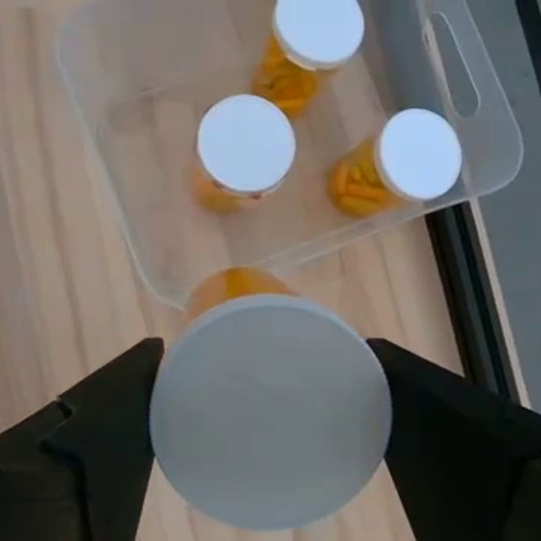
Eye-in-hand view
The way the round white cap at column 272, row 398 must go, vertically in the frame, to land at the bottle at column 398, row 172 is up.
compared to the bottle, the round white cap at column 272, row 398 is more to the left in this shot.
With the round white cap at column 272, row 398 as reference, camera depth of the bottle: farther.
